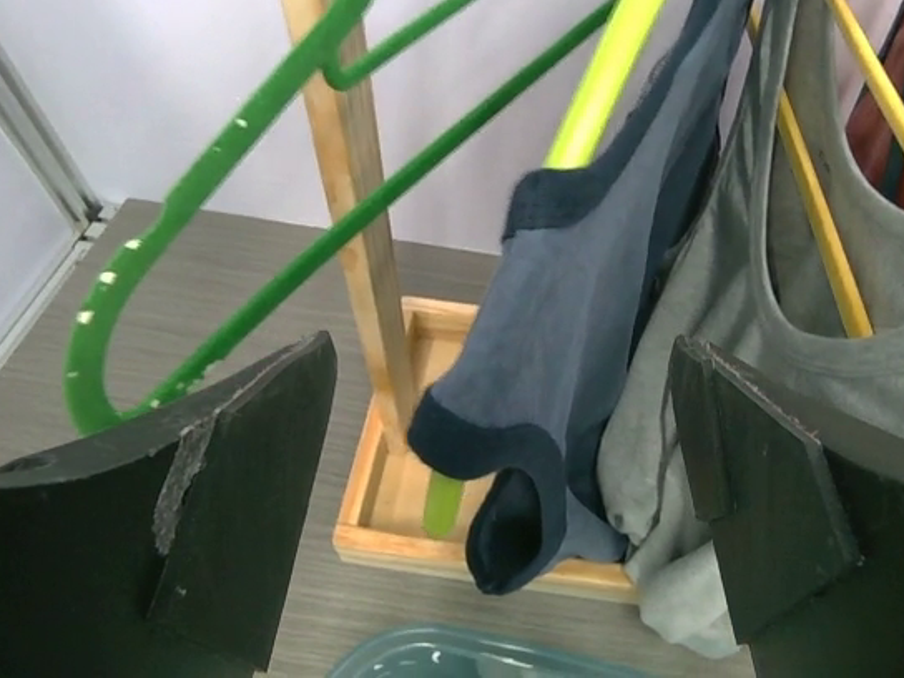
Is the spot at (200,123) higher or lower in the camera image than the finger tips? Higher
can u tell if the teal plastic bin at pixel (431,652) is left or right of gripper Left
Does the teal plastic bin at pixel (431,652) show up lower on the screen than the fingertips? Yes
